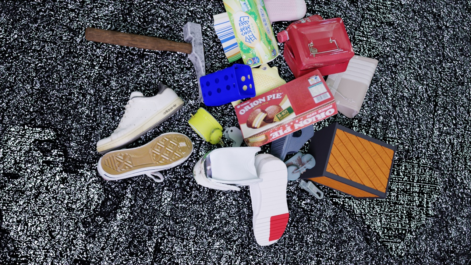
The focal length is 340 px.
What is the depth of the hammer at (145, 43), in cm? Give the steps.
Edges: (86, 28), (205, 74)
True size across the line of sight ≈ 32.0 cm
Apparent size = √((205 - 86)² + (74 - 28)²) = 128 px
Depth = focal length × true size / apparent size = 340 × 32.0 / 128 = 85.0 cm
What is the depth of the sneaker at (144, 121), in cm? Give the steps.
Edges: (96, 148), (177, 94)
True size across the line of sight ≈ 24.1 cm
Apparent size = √((177 - 96)² + (148 - 94)²) = 97 px
Depth = focal length × true size / apparent size = 340 × 24.1 / 97 = 84.5 cm
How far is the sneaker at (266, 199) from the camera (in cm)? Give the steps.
Edges: (266, 153), (270, 244)
True size across the line of sight ≈ 23.4 cm
Apparent size = √((270 - 266)² + (244 - 153)²) = 91 px
Depth = focal length × true size / apparent size = 340 × 23.4 / 91 = 87.4 cm
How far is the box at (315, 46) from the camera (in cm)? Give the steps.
Edges: (284, 58), (347, 36)
True size across the line of sight ≈ 18.7 cm
Apparent size = √((347 - 284)² + (58 - 36)²) = 67 px
Depth = focal length × true size / apparent size = 340 × 18.7 / 67 = 94.9 cm
